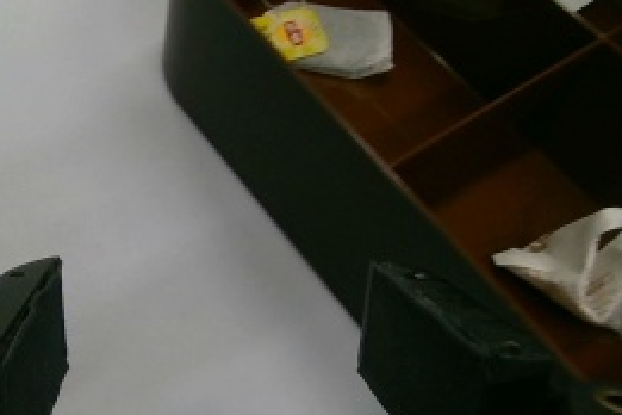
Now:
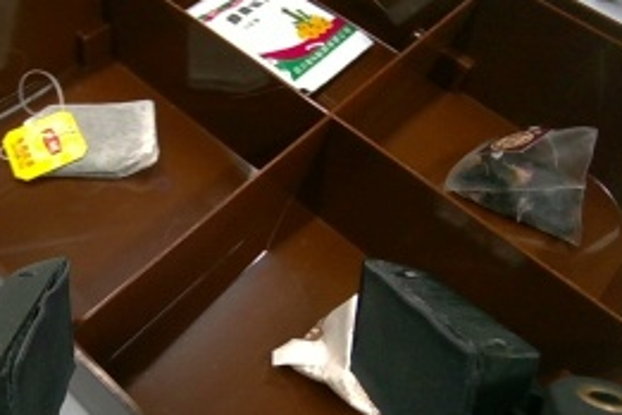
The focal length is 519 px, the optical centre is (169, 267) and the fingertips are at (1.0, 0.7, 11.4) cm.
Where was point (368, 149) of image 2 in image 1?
out of view
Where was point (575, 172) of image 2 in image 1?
out of view
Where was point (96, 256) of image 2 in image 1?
[315, 148]
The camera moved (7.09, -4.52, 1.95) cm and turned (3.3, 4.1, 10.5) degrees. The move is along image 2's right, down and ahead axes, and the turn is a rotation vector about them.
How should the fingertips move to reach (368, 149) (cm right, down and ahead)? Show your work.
Match in image 1: out of view, so can't triangulate
Estimated depth ≈ 18.5 cm
Right of the camera = (x - centre x) * depth / focal length = (368 - 169) * 18.5 / 519 = 7.1 cm
Down from the camera = (y - centre y) * depth / focal length = (149 - 267) * 18.5 / 519 = -4.2 cm
From the fingertips = (right, down, depth) - fingertips = (7.1, -4.2, 18.5) - (1.0, 0.7, 11.4) = (6.1, -4.9, 7.1) cm
Would closing now pinch that exact spot? no
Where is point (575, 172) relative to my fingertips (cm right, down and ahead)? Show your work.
Match in image 1: out of view, so can't triangulate
Estimated depth ≈ 21.6 cm
Right of the camera ≈ 17.1 cm
Down from the camera ≈ -4.0 cm
From the fingertips = (right, down, depth) - fingertips = (17.1, -4.0, 21.6) - (1.0, 0.7, 11.4) = (16.1, -4.7, 10.2) cm
Would closing now pinch that exact spot? no
